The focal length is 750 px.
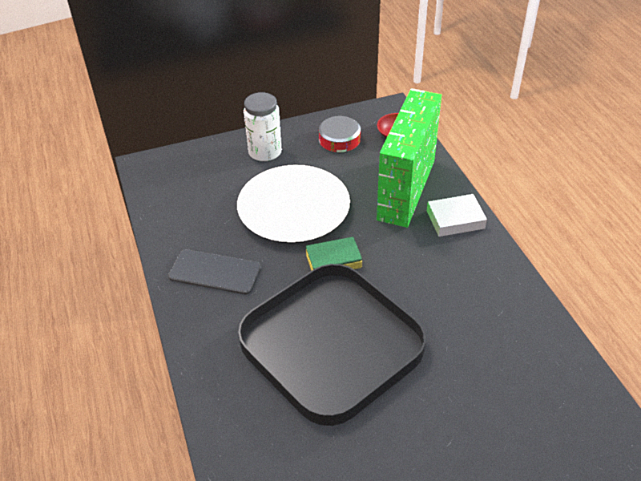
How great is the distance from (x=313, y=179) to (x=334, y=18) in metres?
0.445

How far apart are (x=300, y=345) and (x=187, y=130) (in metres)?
0.759

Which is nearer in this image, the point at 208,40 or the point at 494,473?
the point at 494,473

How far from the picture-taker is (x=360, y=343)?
3.864ft

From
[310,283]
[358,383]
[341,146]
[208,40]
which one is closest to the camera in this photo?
[358,383]

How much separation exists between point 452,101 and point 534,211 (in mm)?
643

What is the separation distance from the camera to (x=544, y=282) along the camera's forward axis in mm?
1262

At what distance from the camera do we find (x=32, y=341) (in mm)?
2092

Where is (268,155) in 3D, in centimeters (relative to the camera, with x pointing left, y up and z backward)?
(10.4, 17.0, -148.4)

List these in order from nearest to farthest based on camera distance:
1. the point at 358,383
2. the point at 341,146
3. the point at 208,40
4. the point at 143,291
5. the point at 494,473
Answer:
1. the point at 494,473
2. the point at 358,383
3. the point at 341,146
4. the point at 208,40
5. the point at 143,291

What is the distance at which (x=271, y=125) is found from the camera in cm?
143.8

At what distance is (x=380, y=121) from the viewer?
5.095 ft

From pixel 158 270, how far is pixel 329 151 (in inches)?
17.27

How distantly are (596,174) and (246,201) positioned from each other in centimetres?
158.0

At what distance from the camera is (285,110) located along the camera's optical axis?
1.798 meters

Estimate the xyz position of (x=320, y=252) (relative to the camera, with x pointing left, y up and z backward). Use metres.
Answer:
(-0.001, -0.021, -1.288)

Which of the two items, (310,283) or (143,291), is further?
(143,291)

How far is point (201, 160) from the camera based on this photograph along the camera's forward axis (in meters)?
1.507

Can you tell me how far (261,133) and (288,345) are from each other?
463 mm

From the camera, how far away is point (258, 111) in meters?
1.411

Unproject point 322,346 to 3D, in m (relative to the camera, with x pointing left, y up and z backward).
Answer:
(-0.003, -0.167, -1.175)

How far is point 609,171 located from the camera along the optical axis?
2.551m
